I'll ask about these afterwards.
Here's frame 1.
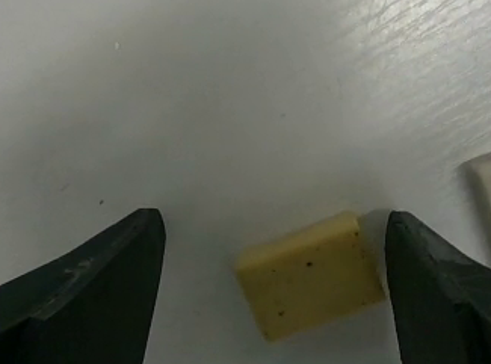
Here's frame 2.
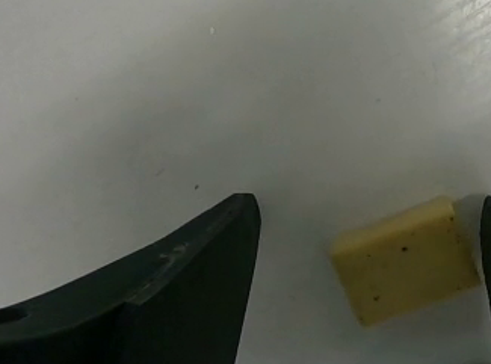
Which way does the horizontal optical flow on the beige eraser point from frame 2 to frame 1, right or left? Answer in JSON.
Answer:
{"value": "left"}
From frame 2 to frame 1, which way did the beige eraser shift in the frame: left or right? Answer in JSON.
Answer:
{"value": "left"}
